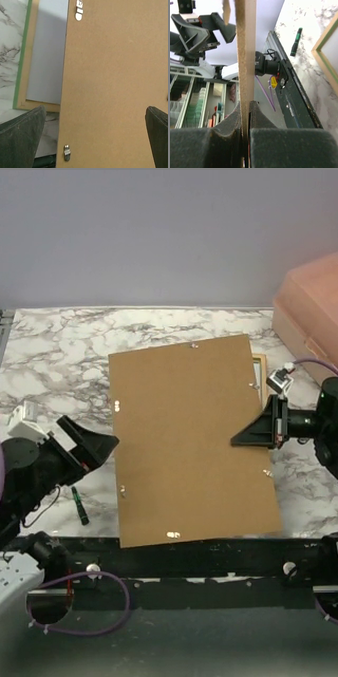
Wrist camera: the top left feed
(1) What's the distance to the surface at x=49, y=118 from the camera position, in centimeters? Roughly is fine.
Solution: Somewhere near 40 centimeters.
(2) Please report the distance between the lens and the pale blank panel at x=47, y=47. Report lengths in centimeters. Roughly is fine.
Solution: Maybe 42 centimeters.
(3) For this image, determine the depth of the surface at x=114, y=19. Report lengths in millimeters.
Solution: The depth is 233 millimeters.
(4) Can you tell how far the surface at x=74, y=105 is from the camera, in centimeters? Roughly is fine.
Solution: That's 22 centimeters.
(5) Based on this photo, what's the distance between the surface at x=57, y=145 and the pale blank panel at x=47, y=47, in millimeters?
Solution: About 265 millimeters, straight-line.
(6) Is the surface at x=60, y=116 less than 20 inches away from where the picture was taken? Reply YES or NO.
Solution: YES
